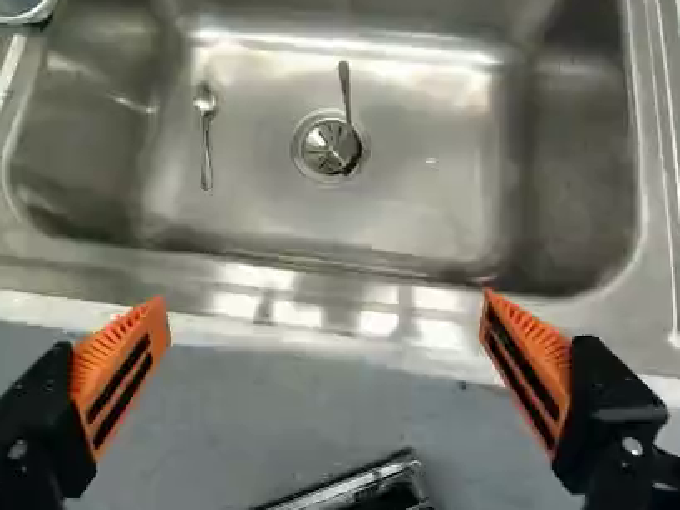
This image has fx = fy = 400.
the drain at <330, 152> - width: 11.2 cm.
